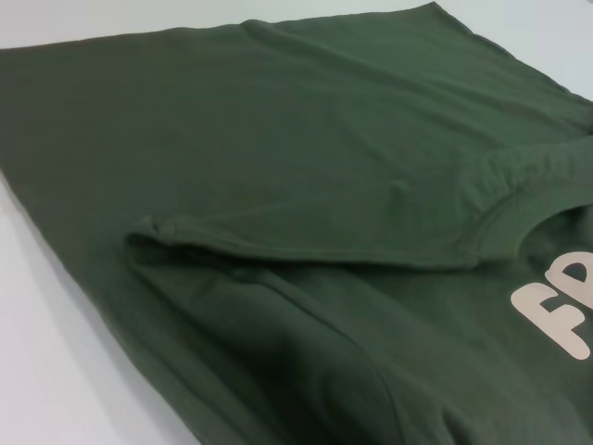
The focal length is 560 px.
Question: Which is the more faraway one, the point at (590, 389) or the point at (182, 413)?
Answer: The point at (590, 389).

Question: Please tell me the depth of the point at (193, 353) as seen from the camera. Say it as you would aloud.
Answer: Twenty-four centimetres.

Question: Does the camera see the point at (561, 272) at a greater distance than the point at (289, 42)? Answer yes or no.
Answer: No.

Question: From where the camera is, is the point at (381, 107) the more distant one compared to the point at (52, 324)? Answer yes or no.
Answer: Yes.

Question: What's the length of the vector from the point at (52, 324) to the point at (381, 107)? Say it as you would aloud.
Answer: Thirty centimetres.

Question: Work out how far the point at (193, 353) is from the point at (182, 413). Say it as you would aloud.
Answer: Three centimetres.

